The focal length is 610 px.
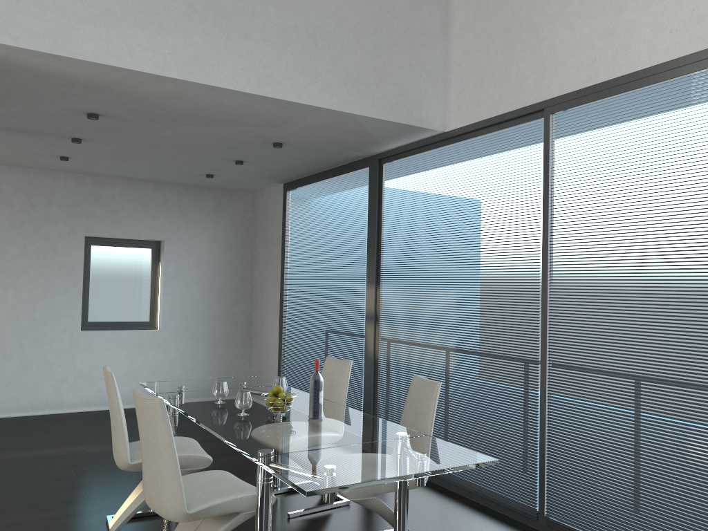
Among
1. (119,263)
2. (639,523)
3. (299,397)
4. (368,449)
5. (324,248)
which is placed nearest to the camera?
(368,449)

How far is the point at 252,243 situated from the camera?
8057 millimetres

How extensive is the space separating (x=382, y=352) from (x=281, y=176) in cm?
253

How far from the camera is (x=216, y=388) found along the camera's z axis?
12.4ft

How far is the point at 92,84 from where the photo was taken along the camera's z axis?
12.6ft

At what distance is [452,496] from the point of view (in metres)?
4.40

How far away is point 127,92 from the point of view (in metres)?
3.97

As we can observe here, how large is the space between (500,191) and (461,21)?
1410 mm

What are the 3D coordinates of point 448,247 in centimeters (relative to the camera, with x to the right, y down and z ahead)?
(72, -14, 471)

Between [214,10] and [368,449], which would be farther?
[214,10]

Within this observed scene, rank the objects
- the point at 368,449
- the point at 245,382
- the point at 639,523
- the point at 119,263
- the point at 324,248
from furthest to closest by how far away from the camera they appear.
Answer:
the point at 119,263, the point at 324,248, the point at 245,382, the point at 639,523, the point at 368,449

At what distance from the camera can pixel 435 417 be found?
470 centimetres

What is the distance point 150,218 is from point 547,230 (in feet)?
16.8

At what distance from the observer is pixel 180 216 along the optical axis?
7573mm

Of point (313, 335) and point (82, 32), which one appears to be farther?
point (313, 335)

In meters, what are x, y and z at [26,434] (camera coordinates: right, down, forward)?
(-3.12, 1.61, 5.84)

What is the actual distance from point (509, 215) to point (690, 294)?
1.36 meters

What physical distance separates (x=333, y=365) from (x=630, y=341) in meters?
2.01

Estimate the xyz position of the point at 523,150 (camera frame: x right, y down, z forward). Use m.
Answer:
(1.13, -0.77, 4.09)

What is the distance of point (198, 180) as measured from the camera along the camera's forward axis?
722cm

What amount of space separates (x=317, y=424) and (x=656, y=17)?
9.29ft

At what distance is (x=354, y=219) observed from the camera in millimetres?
5905

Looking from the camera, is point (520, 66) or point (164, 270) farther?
point (164, 270)
